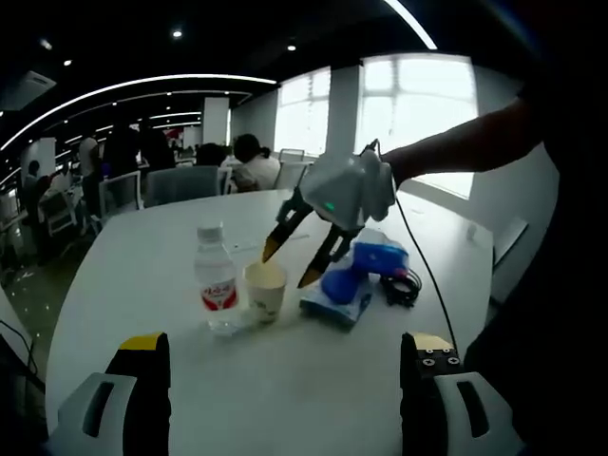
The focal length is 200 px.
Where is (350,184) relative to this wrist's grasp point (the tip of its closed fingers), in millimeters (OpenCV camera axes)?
(48, -99, 45)

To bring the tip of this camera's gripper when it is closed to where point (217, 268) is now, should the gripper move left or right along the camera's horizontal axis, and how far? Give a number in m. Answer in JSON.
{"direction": "left", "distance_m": 0.096}

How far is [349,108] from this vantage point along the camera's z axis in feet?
7.956

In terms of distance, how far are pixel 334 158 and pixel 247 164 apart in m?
1.345

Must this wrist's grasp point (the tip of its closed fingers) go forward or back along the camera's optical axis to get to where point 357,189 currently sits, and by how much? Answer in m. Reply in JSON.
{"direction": "forward", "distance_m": 0.045}

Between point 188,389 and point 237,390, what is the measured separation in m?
0.069

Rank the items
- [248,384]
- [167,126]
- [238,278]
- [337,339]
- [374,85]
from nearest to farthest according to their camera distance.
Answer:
1. [248,384]
2. [337,339]
3. [238,278]
4. [374,85]
5. [167,126]

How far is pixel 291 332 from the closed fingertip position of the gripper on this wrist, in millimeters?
195

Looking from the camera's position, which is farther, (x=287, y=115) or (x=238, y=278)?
(x=287, y=115)

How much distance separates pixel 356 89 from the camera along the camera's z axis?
2.202 metres

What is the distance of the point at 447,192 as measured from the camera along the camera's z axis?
1.688 meters

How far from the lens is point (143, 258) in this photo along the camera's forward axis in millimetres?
437

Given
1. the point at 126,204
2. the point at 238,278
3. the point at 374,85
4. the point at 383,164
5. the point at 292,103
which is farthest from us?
the point at 292,103

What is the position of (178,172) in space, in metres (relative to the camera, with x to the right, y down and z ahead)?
(-0.714, -0.402, 1.006)

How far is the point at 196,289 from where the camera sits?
1.197 feet

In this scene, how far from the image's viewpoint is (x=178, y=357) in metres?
0.227

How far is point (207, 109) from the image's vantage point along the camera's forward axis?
4169 millimetres

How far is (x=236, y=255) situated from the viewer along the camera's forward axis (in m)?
0.480

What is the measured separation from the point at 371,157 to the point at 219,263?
0.664ft

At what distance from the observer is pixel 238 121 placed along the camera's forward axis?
5059 mm

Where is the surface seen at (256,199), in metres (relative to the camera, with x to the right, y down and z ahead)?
(-0.185, -0.175, 0.866)

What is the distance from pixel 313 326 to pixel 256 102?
554.3 cm

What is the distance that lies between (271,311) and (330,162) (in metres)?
0.233

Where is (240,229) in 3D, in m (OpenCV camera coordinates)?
(-0.176, -0.032, 0.607)

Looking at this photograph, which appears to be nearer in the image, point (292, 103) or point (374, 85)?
point (374, 85)

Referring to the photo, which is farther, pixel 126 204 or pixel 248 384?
pixel 126 204

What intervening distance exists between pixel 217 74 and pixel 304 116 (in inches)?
90.42
